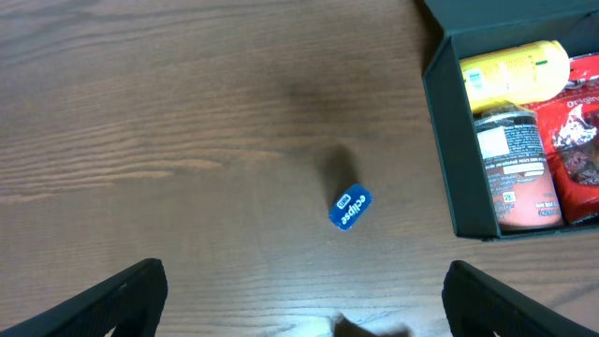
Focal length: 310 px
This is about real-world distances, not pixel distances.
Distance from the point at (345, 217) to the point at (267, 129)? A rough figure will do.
~155 mm
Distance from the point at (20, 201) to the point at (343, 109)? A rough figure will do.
~416 mm
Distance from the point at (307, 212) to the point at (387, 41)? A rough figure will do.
~222 mm
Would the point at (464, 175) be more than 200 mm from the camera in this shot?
yes
